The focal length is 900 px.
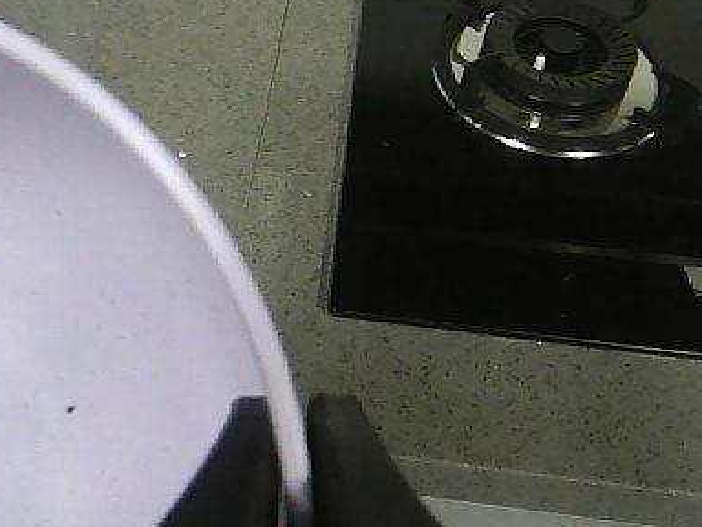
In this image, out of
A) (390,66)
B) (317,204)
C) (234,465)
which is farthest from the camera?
(390,66)

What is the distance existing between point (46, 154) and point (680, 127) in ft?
1.99

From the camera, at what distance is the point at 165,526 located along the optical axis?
0.08 m

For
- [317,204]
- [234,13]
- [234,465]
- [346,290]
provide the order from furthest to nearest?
1. [234,13]
2. [317,204]
3. [346,290]
4. [234,465]

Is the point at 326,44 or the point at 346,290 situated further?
the point at 326,44

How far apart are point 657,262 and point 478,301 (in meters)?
0.12

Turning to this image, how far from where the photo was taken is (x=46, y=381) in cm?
11.3

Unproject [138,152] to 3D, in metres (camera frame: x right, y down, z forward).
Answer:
(-0.026, -0.013, 0.108)

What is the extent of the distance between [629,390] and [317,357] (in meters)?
0.18

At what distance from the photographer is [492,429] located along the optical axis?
1.630 feet

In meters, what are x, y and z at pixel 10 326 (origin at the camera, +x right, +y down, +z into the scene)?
(-0.043, 0.008, 0.112)

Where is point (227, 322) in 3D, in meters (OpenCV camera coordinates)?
(-0.016, 0.008, 0.121)

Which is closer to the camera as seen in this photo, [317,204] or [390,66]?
[317,204]

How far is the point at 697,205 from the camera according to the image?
23.77 inches

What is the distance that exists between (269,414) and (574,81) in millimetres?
563

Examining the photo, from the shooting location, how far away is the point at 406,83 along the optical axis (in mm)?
590

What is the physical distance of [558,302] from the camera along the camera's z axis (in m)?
0.55

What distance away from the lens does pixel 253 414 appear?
0.11 m

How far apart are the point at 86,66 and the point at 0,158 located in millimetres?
526

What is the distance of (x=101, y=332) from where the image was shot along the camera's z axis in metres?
0.12

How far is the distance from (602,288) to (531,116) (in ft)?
0.47

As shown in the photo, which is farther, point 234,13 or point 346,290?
point 234,13

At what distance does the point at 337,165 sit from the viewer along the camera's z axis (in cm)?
55.0
